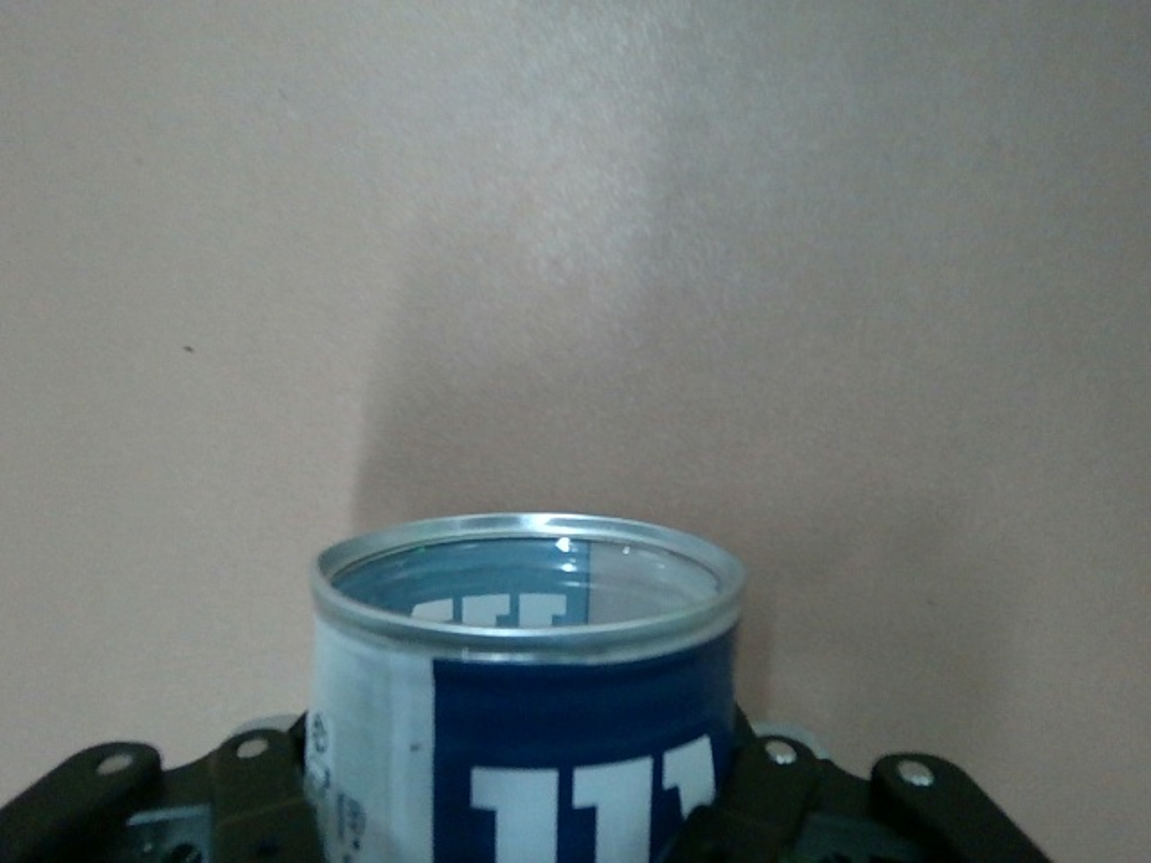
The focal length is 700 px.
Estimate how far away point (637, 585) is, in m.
0.148
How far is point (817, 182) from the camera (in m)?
0.152
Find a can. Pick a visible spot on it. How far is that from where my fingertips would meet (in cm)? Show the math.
Where the fingertips would meet: at (537, 702), depth ≈ 16.4 cm
Can: at (526, 691), depth ≈ 8.5 cm
Ahead = object depth - fingertip depth = 8.5 - 16.4 = -7.9 cm
Right of the fingertips ≈ 0.4 cm
Down from the fingertips ≈ -3.1 cm
Straight-line distance = √(ahead² + right² + down²) = √((-7.9)² + 0.4² + (-3.1)²) = 8.5 cm
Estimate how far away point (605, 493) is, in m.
0.161
